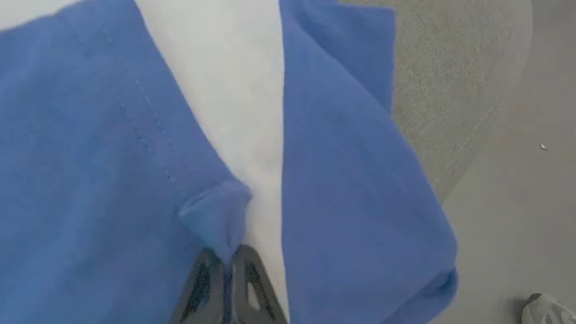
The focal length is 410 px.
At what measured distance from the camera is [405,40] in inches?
8.19

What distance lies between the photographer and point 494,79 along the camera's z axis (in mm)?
246

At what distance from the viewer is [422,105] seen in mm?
203

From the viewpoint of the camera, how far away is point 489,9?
0.856 ft

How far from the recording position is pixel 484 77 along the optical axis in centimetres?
24.0
